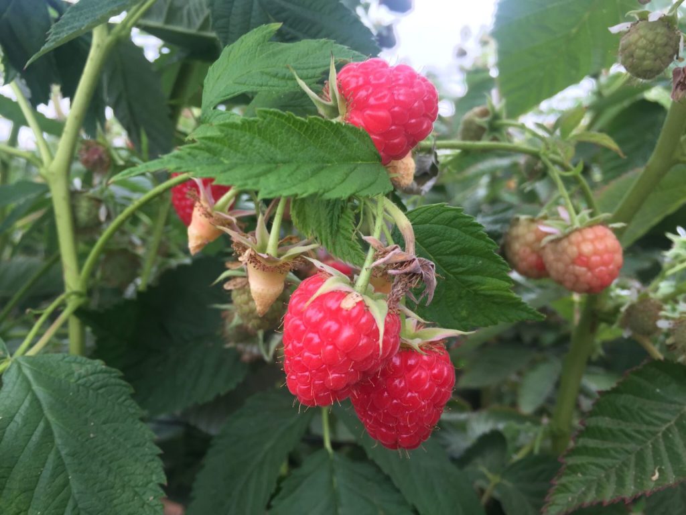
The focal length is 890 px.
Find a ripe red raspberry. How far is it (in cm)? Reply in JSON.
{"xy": [331, 343], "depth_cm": 18.0}
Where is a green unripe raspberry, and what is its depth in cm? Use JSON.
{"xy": [649, 47], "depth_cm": 22.0}
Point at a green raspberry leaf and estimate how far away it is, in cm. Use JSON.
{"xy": [282, 156], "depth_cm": 18.1}
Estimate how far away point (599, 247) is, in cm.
24.7
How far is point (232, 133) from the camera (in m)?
0.179
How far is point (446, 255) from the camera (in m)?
0.201
